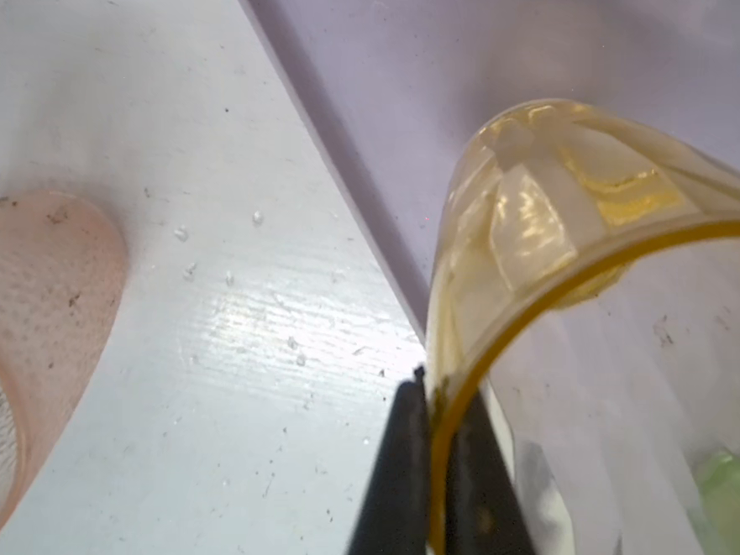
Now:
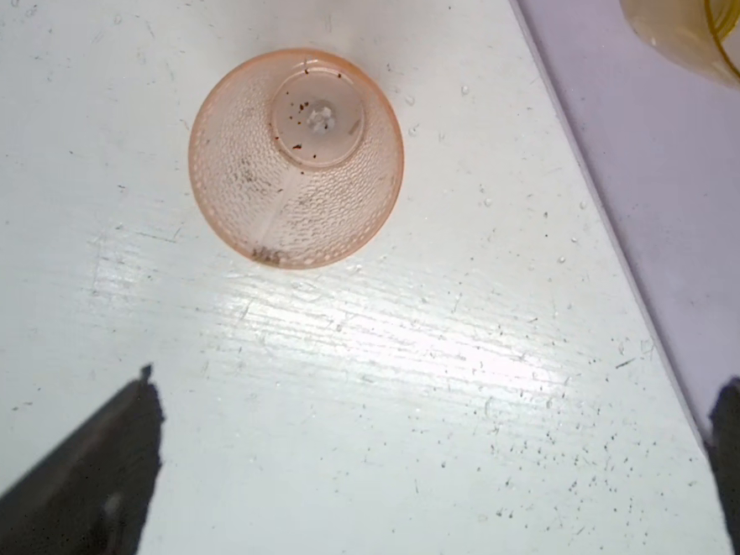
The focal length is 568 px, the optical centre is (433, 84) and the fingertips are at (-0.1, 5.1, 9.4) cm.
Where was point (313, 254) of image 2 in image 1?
out of view
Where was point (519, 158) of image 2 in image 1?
[342, 303]
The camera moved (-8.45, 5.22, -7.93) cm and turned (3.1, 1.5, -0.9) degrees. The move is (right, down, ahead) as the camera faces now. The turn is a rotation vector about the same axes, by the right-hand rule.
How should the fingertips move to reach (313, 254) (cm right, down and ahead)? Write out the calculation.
In image 1: out of view, so can't triangulate
Depth by eye ≈ 20.6 cm
Right of the camera ≈ -4.3 cm
Down from the camera ≈ 5.8 cm
From the fingertips = (right, down, depth) - fingertips = (-4.3, 5.8, 20.6) - (-0.1, 5.1, 9.4) = (-4.2, 0.7, 11.2) cm
Is that point where the fingertips would close? no
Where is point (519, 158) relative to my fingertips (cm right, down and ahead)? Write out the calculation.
In image 1: (342, 303)
Lens distortion: small
Without the rotation = (342, 303) rotated by (-3.1, -1.5, 0.9) degrees = (321, 339)
Disparity in x = 321 - 519 = -198 px
Pixels from centre = 321 - 433 = -112 px
Depth = (focal length × move right - pixels from centre × move ahead) / disparity = (568 × (-8.45) - (-112) × (-7.93)) / (-198) = (-4799.6 - 888.16) / (-198) = -5687.76 / (-198) = 28.7 cm
Right of the camera ≈ 4.4 cm
Down from the camera ≈ 3.5 cm
From the fingertips = (right, down, depth) - fingertips = (4.4, 3.5, 28.7) - (-0.1, 5.1, 9.4) = (4.5, -1.6, 19.3) cm
Is that point where the fingertips would close? no
